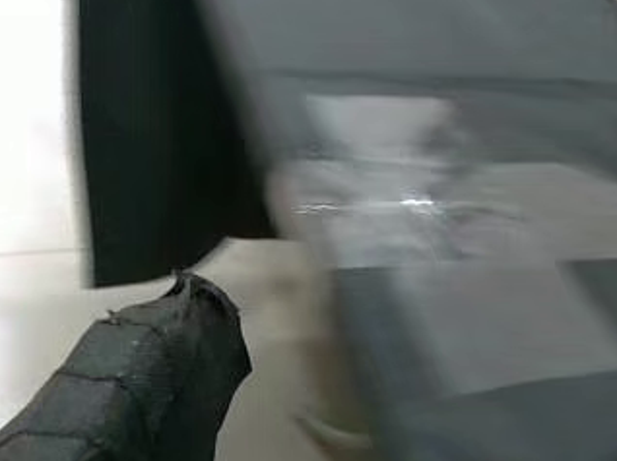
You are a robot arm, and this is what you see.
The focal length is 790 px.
In three-dimensional space, how far apart are the spot at pixel column 377, row 101 and the spot at pixel column 425, row 372? Measure in cm. Digits only. Answer: 15.0
Please tell me the depth of the spot at pixel column 293, row 33 as seen from the camera. Measure in cm. Digits only. Answer: 36.6
Tell me how far it is between the spot at pixel column 293, row 33 and the spot at pixel column 478, row 279. Measure in cm. Digits only. Answer: 17.7
Which sits further from the lens, the spot at pixel column 425, row 372 or the spot at pixel column 377, row 101? Answer: spot at pixel column 377, row 101
How far off is the spot at pixel column 478, row 279 from whoever took this picture? Measure in cm. Digits only. Answer: 23.3
